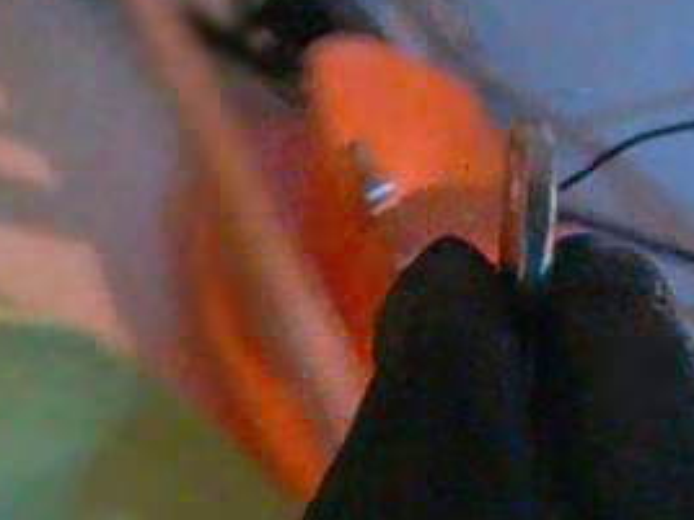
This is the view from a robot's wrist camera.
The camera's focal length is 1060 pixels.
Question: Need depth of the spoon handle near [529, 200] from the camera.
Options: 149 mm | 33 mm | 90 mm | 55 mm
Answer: 90 mm

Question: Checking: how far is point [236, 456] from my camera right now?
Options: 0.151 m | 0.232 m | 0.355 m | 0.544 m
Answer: 0.232 m

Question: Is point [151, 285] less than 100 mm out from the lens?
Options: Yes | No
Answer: No

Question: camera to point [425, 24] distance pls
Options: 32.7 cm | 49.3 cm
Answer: 49.3 cm

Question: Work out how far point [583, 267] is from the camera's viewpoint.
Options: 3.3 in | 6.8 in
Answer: 3.3 in

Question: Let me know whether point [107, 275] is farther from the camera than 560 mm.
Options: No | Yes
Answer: No

